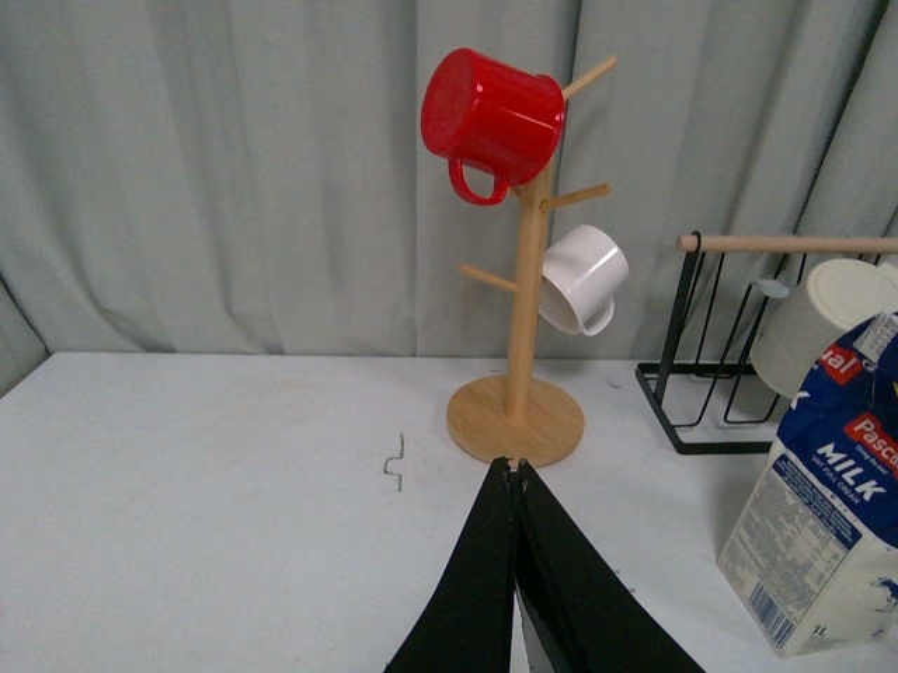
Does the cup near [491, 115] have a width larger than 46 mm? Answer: Yes.
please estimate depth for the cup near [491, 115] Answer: Maybe 33.3 cm.
